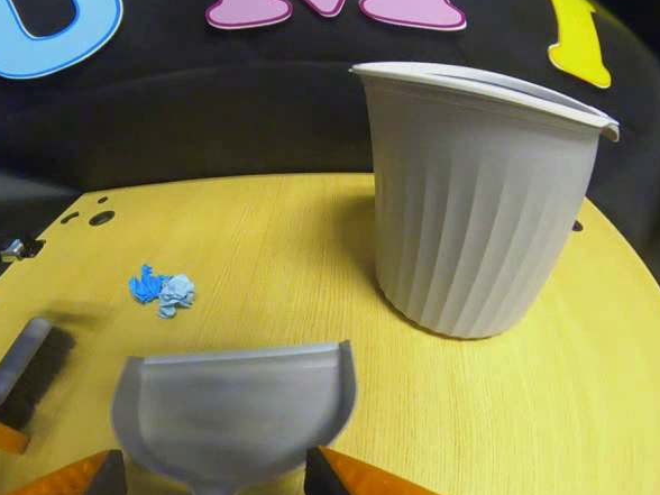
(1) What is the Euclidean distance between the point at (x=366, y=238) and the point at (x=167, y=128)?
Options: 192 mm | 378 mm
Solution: 378 mm
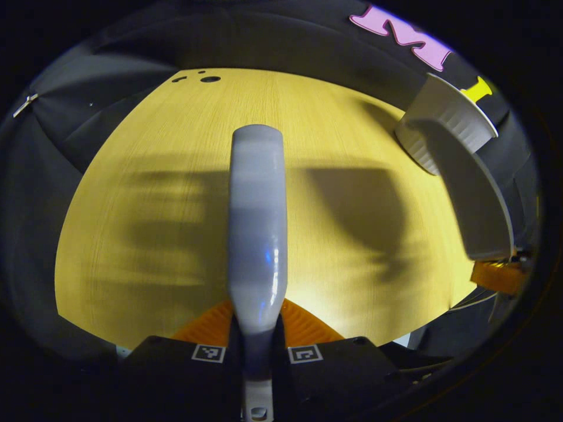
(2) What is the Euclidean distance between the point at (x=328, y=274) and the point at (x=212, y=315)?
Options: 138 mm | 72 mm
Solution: 138 mm
